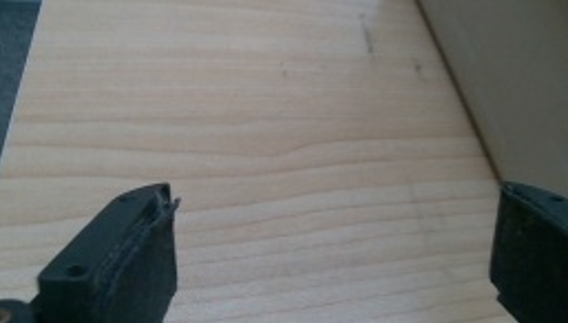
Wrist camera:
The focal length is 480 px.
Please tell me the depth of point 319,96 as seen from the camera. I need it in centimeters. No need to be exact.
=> 21
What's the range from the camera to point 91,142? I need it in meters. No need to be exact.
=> 0.18
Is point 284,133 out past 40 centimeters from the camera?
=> no
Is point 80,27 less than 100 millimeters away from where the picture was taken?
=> no
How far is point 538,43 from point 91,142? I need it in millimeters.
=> 160
